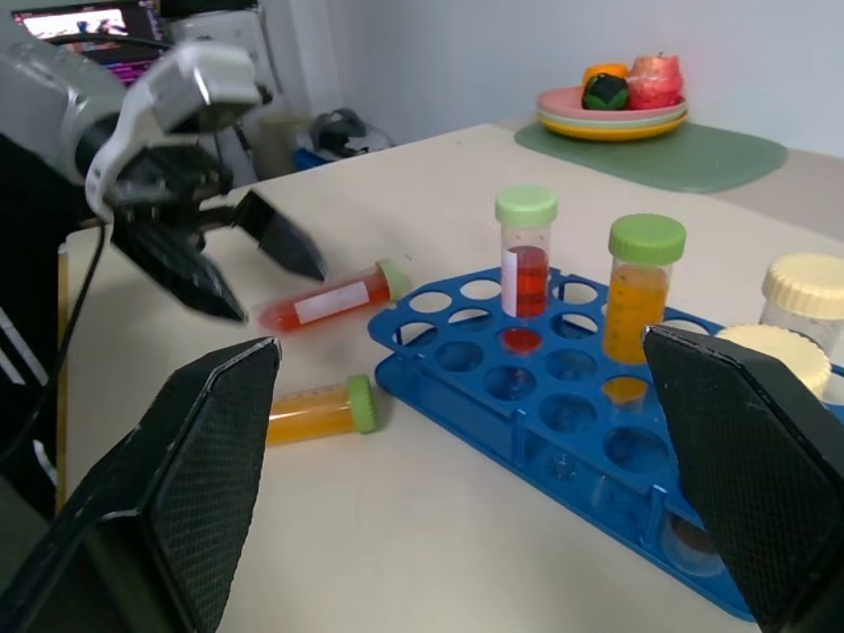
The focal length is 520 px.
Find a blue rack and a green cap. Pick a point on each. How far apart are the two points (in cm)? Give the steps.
Blue rack: at (537, 412), depth ≈ 25.4 cm
Green cap: at (642, 238), depth ≈ 23.9 cm
Offset in the image plane ≈ 9.5 cm
Depth offset = 25.4 - 23.9 = 1.5 cm
Total distance = √(offset in the image plane² + depth offset²) = √(9.5² + 1.5²) = 9.6 cm
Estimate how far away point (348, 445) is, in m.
0.303
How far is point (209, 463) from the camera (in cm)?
6.8
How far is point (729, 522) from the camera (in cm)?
7.4
